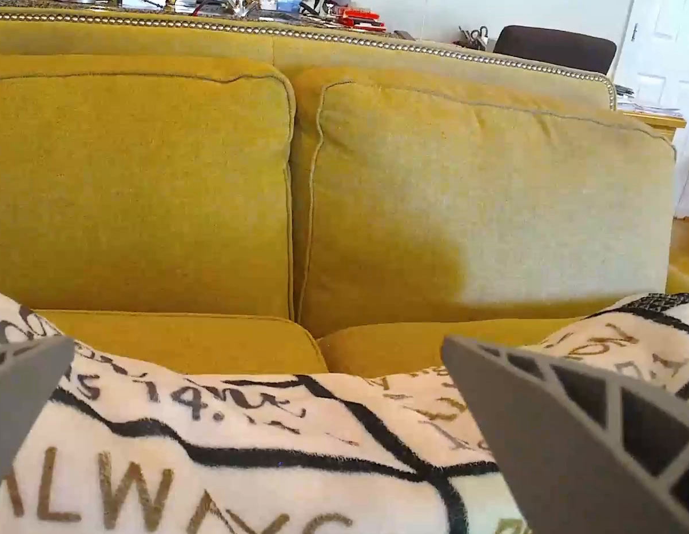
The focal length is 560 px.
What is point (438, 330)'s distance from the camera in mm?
656

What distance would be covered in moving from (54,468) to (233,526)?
0.237ft

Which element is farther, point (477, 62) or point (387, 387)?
point (477, 62)

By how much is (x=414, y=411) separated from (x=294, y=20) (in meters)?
1.641

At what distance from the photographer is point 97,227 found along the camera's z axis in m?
0.583

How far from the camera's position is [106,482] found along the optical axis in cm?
20.1

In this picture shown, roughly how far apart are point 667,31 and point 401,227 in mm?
2849

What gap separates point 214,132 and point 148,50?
244mm

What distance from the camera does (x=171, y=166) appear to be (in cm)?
60.9

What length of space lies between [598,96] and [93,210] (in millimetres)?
946

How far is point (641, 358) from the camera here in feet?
1.414

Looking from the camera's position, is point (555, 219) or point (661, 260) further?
point (661, 260)

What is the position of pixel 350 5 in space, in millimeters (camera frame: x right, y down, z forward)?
(52, -1044, 2145)

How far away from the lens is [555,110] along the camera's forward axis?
838 millimetres

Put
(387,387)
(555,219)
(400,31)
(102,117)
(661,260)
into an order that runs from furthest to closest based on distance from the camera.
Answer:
(400,31), (661,260), (555,219), (102,117), (387,387)

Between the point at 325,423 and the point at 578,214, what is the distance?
594 millimetres

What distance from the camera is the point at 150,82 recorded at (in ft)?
1.994

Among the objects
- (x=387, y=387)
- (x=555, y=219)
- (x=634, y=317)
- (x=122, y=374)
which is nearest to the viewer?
(x=122, y=374)

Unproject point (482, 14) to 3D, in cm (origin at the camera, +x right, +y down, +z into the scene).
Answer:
(64.2, -110.5, 240.5)

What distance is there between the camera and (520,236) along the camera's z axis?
30.12 inches

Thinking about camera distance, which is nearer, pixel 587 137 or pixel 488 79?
pixel 587 137

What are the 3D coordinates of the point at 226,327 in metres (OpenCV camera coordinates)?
(-0.119, 0.067, 0.579)

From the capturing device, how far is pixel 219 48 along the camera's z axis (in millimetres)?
796
